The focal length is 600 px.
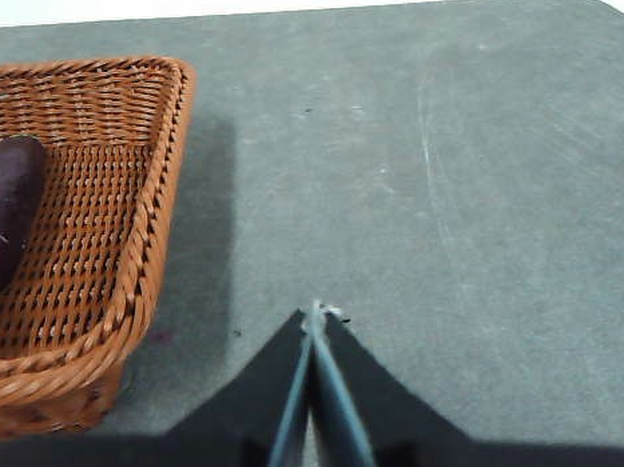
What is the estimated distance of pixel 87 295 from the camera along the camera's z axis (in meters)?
0.311

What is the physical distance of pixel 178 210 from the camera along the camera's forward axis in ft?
1.238

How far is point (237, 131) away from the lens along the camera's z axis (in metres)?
0.462

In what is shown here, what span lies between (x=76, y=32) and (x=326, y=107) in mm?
341

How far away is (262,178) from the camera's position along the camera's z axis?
1.336 ft

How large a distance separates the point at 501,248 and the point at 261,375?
0.268 meters

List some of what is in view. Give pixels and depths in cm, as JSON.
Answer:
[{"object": "basket", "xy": [154, 223], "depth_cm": 26.7}]

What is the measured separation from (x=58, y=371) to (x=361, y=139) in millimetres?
295

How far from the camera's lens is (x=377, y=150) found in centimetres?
43.4

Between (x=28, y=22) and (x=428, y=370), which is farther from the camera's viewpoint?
(x=28, y=22)

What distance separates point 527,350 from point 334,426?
206 mm

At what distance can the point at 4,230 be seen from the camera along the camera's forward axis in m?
0.300

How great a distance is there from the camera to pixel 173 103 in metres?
0.364

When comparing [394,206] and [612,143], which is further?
[612,143]

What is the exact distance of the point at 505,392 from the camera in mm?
262

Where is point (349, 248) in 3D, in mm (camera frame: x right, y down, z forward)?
(21, 9, 344)

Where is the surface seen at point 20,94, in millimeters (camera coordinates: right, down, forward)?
(-195, -94, 404)
